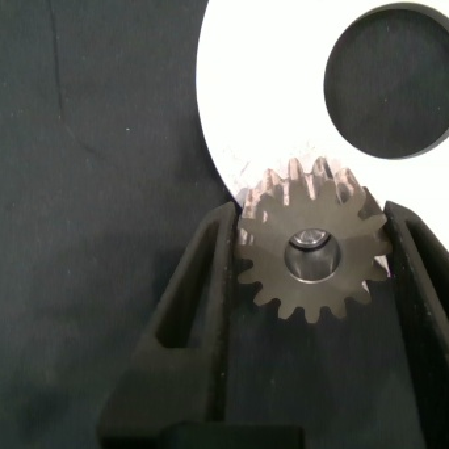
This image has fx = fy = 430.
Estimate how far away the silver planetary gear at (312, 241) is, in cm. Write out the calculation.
Actual size ≈ 4.1 cm
Edges: (310, 173), (316, 321)
Size in the image = sqrt((316 - 310)^2 + (321 - 173)^2) = 148 px
Distance from the camera = focal length * actual size / size in the image = 430 * 4.1 / 148 = 11.9 cm
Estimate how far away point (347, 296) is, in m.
0.115
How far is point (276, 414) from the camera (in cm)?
18.2
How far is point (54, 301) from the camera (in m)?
0.174
